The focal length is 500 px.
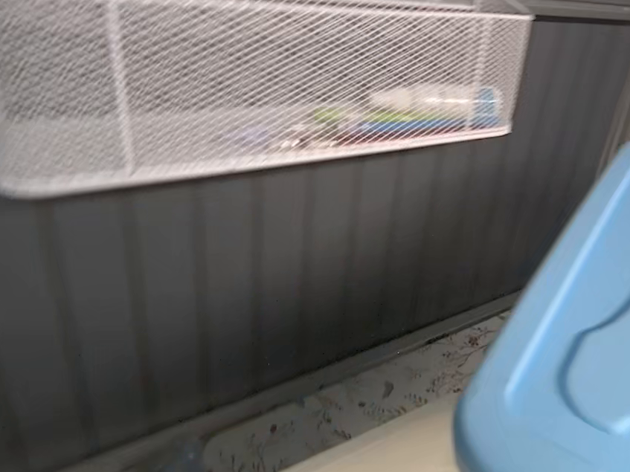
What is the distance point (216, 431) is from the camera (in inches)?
24.65

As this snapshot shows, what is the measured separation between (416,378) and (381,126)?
0.368 meters

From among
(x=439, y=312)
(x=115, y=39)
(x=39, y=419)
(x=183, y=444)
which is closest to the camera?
(x=183, y=444)

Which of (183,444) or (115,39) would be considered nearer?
(183,444)

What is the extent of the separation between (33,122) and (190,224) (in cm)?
22.1

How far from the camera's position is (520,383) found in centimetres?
24.2

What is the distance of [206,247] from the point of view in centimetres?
54.8

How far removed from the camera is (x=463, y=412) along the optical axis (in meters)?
0.240

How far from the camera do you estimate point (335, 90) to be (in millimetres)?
432

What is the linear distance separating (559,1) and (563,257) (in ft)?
1.293

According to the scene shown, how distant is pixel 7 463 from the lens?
0.590m

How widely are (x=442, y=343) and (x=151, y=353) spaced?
368 millimetres

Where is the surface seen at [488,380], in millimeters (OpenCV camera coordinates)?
(87, 67, 244)

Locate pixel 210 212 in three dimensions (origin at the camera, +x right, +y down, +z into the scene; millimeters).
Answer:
(-95, -24, 528)

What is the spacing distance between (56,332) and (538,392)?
1.465ft

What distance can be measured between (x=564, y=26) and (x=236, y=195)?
1.474ft

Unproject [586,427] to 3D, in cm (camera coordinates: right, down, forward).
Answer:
(12.4, 8.2, 21.6)

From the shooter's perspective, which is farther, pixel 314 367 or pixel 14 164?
pixel 314 367

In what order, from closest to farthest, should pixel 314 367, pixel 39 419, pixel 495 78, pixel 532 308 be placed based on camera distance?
1. pixel 532 308
2. pixel 495 78
3. pixel 39 419
4. pixel 314 367

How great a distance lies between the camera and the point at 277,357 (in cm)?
67.0

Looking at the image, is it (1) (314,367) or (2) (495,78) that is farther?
(1) (314,367)

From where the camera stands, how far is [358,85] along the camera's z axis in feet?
1.429

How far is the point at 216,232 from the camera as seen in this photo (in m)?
0.543
